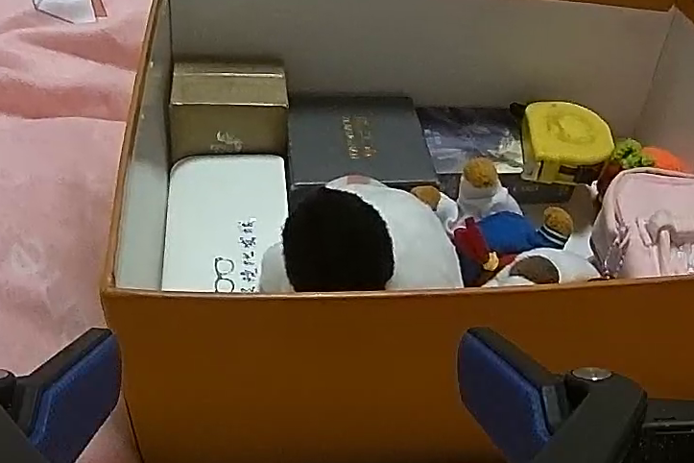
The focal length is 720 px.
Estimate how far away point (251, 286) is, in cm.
29.3
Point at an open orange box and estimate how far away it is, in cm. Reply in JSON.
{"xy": [306, 374], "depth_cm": 20.3}
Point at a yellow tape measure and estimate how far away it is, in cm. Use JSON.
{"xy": [564, 143], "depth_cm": 35.0}
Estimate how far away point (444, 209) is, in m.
0.32
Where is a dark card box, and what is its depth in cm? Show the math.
Pixel: (356, 143)
Opposite edges: (287, 151), (422, 132)
Apparent size = √((422 - 287)² + (151 - 132)²) = 136 px
Actual size ≈ 7.2 cm
Distance = focal length × actual size / apparent size = 720 × 7.2 / 136 = 38.1 cm
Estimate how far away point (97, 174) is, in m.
0.29
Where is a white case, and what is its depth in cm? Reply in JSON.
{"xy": [224, 222], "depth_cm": 32.1}
